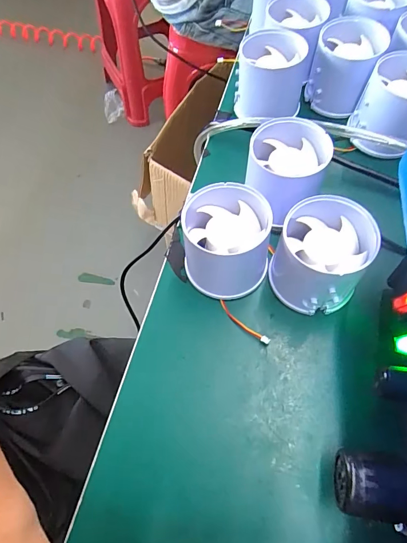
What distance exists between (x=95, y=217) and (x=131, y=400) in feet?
6.462

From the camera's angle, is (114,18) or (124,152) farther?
(124,152)

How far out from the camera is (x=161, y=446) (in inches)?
8.20

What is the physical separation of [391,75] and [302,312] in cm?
19.2

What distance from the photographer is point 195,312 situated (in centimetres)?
24.6

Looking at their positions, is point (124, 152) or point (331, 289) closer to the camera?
point (331, 289)

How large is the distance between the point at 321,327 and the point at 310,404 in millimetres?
49

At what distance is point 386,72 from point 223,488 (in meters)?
0.297

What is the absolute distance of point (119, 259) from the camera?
217.5 cm

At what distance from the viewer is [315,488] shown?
194 millimetres

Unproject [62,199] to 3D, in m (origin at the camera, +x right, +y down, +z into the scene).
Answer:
(-0.771, -0.396, 2.058)

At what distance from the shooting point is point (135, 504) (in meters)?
0.197

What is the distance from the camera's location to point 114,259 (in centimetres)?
216.2

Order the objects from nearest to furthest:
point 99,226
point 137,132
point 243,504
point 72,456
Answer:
point 243,504, point 72,456, point 137,132, point 99,226

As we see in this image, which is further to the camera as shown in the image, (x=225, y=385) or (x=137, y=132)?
(x=137, y=132)

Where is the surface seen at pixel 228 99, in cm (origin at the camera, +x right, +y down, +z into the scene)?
(2.2, -15.3, 33.5)

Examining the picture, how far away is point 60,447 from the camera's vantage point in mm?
331

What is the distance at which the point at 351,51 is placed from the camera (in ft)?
0.988

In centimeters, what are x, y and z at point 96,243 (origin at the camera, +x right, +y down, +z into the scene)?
(-61.3, -15.8, 215.0)

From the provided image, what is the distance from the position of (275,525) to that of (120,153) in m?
1.742

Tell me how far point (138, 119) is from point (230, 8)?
28.99 inches

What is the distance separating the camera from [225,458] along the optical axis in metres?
0.204

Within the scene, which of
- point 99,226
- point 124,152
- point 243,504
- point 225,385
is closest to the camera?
point 243,504
